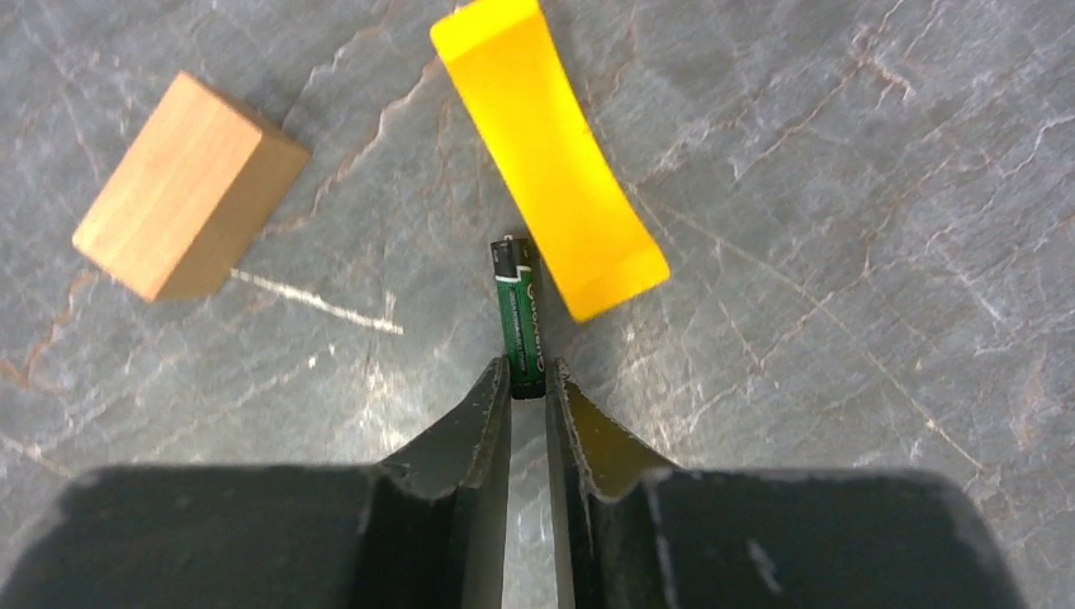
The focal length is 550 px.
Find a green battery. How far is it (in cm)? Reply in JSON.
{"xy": [512, 250], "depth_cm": 14.0}
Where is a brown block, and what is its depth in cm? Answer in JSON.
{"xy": [211, 165], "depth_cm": 12.7}
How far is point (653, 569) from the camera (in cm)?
3.5
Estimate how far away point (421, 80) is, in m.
0.147
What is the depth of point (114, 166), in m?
0.152
